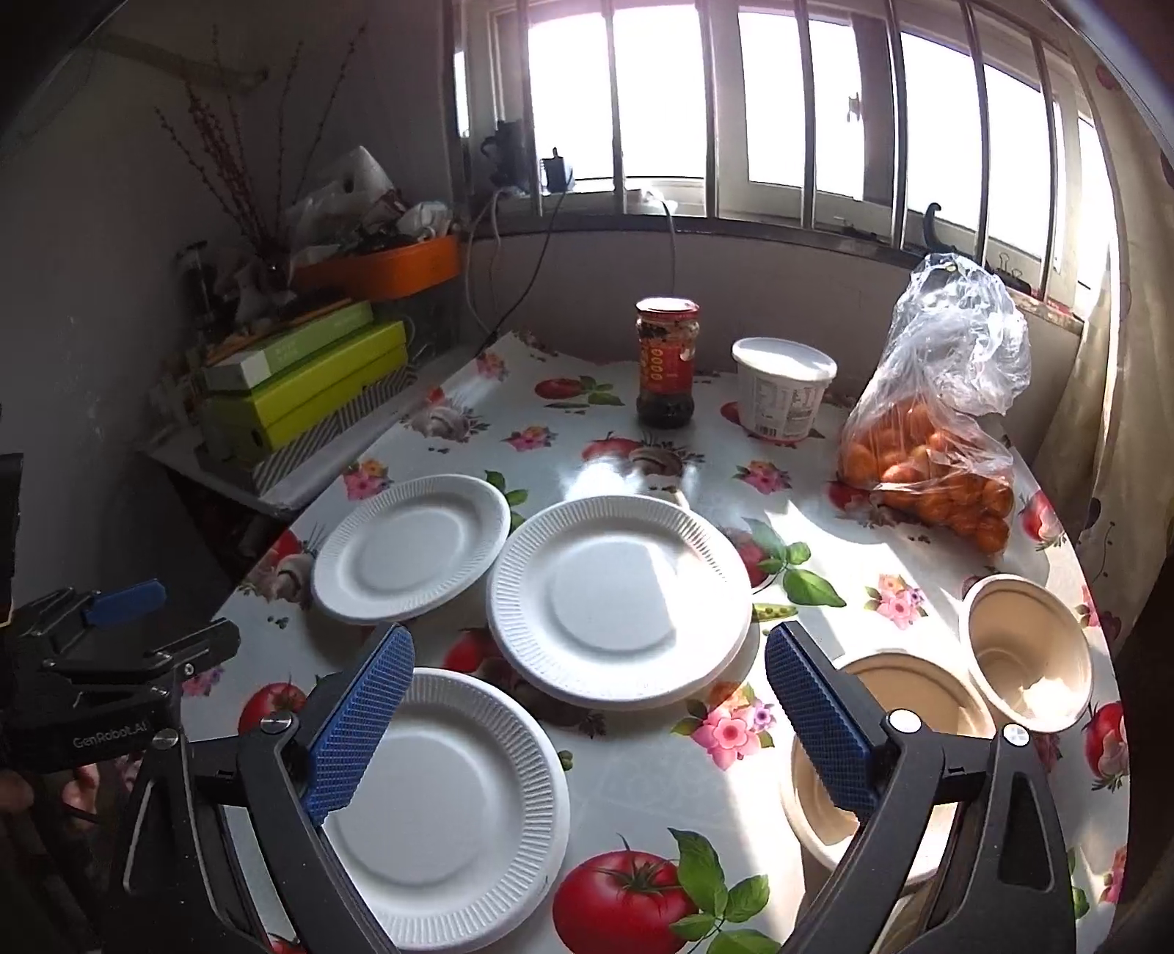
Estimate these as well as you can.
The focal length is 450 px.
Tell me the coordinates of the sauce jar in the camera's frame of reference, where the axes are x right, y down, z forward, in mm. [80, -175, 421]
